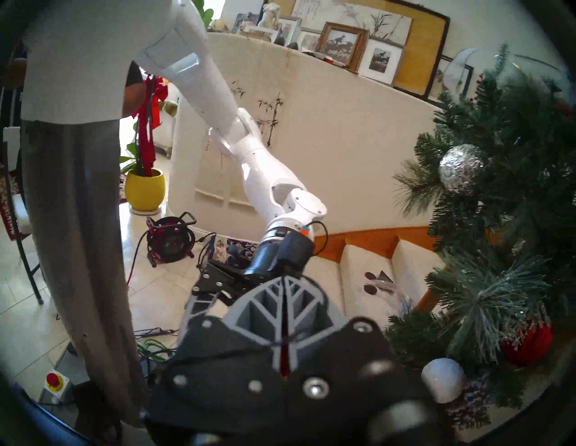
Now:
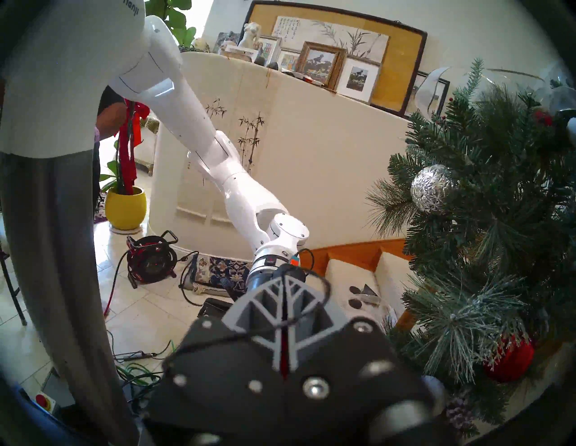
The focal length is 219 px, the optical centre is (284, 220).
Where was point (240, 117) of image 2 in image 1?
[259, 98]
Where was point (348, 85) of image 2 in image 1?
[371, 67]
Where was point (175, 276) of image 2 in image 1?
[193, 256]
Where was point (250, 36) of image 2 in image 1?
[270, 16]
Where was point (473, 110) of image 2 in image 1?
[501, 91]
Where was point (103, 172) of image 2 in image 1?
[122, 154]
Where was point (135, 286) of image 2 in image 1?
[154, 265]
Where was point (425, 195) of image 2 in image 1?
[454, 174]
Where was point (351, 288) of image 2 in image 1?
[367, 274]
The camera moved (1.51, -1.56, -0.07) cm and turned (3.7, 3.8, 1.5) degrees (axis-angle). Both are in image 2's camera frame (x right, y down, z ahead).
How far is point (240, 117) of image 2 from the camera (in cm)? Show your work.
In image 1: (259, 98)
Lens distortion: small
With the camera's turn undone = (259, 98) rotated by (-3.7, -3.8, -1.5) degrees = (242, 116)
Parallax in x = 242 - 240 = 2 px, too small to triangulate
Depth by eye ≈ 139.3 cm
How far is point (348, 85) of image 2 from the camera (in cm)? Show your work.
In image 1: (371, 67)
Lens distortion: too large to triangulate
Depth by eye ≈ 148.2 cm
